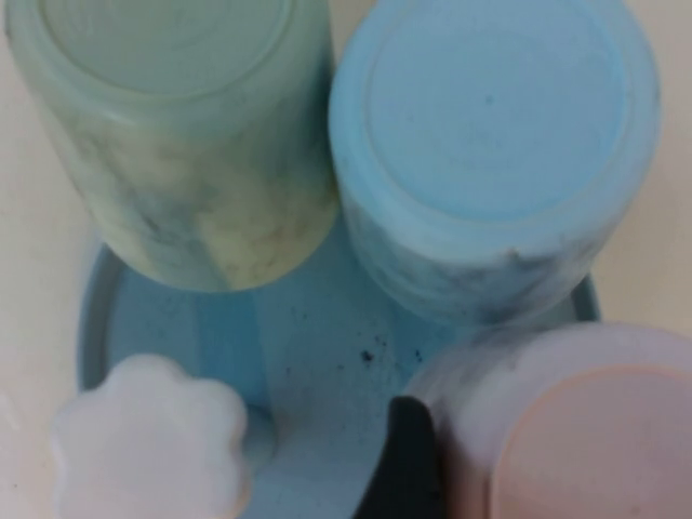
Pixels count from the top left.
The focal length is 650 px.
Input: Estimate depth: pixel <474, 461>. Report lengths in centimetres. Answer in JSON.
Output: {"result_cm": 9.5}
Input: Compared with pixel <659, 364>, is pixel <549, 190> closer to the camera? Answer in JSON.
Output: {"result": false}
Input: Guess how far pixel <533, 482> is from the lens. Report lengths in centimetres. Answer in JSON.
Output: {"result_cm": 9.2}
